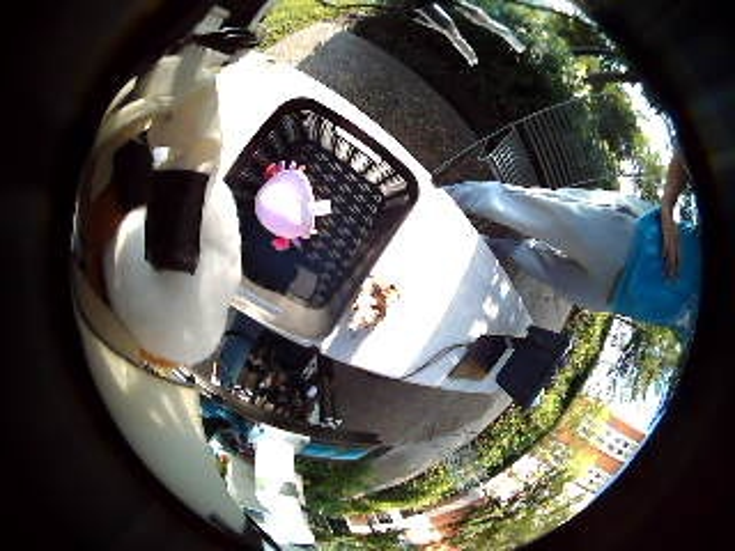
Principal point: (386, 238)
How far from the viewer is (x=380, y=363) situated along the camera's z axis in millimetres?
513

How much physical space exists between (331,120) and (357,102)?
2.644ft

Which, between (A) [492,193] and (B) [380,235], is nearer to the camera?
(B) [380,235]

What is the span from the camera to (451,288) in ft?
1.781

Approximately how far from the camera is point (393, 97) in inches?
32.21

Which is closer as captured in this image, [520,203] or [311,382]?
[520,203]

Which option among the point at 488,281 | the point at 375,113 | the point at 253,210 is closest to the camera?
the point at 253,210

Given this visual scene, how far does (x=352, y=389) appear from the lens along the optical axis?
3.532 ft

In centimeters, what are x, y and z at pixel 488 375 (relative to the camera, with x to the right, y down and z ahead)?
(61.8, 72.6, 78.2)

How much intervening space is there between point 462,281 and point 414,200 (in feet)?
1.255

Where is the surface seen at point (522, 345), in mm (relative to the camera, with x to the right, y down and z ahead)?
(624, 417, 578)

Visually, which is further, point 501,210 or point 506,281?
point 506,281

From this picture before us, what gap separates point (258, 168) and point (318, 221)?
6.68 inches

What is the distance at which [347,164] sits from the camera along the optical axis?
0.369 m

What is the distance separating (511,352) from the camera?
81.8 cm

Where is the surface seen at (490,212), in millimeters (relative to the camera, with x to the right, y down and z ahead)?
(394, -151, 567)

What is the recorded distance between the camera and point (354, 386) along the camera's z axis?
3.543ft

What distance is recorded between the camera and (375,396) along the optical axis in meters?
1.151

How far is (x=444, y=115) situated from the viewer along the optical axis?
0.944m

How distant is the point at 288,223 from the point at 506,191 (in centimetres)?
65.9

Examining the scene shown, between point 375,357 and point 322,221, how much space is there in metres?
0.437

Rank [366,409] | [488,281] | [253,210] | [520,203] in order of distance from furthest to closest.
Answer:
[366,409] → [488,281] → [520,203] → [253,210]

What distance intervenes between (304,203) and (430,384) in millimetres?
820
